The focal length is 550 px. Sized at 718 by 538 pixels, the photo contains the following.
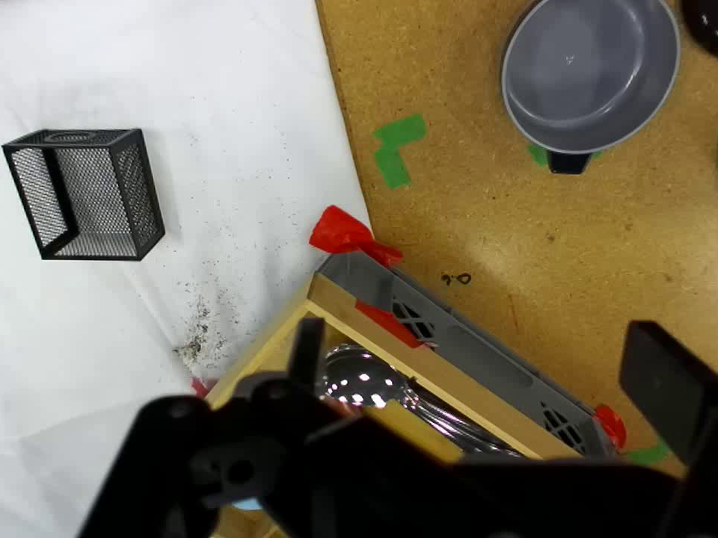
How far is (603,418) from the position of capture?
622mm

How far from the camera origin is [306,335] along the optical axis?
14.3 centimetres

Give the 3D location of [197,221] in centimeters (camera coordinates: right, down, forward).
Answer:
(-16.1, -4.8, 55.4)

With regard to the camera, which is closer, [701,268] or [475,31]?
[475,31]

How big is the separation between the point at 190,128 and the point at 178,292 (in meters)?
0.180

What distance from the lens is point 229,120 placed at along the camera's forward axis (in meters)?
0.503

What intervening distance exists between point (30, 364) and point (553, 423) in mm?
602

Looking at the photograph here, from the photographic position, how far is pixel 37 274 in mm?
602

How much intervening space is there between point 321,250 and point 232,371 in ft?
0.483

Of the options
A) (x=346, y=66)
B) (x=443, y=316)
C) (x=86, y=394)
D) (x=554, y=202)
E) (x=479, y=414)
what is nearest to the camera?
(x=479, y=414)

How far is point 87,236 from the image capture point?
57.1cm

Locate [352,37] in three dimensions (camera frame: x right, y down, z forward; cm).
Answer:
(-0.5, -19.5, 46.3)

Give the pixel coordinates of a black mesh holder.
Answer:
(88, 195)

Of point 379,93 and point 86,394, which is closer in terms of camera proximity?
point 379,93

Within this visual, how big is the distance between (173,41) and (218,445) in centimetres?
45.2

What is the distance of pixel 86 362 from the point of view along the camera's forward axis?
2.139 ft

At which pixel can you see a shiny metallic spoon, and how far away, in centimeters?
(360,378), 42.9 centimeters

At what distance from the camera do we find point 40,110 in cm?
51.8

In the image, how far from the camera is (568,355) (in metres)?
0.595
